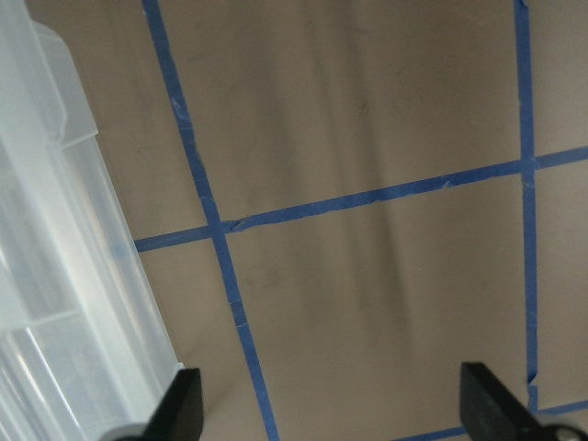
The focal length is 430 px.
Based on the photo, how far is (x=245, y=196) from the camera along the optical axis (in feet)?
1.027

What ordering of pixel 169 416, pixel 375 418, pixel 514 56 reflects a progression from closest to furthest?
pixel 169 416, pixel 514 56, pixel 375 418

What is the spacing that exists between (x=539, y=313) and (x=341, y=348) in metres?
0.169

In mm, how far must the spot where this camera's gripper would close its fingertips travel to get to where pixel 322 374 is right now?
219

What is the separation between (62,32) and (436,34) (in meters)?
0.244

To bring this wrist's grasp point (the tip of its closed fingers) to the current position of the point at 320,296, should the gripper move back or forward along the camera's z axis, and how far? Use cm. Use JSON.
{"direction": "forward", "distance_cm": 18.2}

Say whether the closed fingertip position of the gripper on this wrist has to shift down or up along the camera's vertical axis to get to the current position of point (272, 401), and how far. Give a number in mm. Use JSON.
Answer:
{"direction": "down", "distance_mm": 100}

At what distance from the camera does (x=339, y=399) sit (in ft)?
1.232

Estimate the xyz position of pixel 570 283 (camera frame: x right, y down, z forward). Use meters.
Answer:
(0.225, 0.052, 0.350)

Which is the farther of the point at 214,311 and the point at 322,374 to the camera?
the point at 322,374

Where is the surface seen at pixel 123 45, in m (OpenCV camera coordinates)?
(-0.112, -0.114, 0.277)

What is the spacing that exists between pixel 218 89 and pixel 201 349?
0.206 m

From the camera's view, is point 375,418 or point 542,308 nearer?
point 542,308

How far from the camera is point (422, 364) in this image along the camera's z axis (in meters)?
0.368

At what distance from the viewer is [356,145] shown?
1.002 feet

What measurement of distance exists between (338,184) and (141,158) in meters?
0.142

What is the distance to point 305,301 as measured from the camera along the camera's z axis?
1.126 feet

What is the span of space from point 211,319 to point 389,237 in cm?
15.5

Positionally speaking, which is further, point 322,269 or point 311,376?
point 311,376

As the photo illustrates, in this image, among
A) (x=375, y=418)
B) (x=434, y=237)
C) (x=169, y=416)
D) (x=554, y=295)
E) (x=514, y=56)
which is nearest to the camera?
(x=169, y=416)

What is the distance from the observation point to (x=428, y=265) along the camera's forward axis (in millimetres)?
339

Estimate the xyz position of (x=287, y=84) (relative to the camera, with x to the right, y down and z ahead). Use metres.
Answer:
(-0.006, -0.092, 0.290)

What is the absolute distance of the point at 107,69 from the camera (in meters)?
0.281

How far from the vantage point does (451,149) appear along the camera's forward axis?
31.0 centimetres

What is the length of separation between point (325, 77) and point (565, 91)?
171 millimetres

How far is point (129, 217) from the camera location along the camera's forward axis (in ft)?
1.029

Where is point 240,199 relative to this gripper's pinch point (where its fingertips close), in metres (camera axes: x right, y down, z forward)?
(-0.053, -0.073, 0.154)
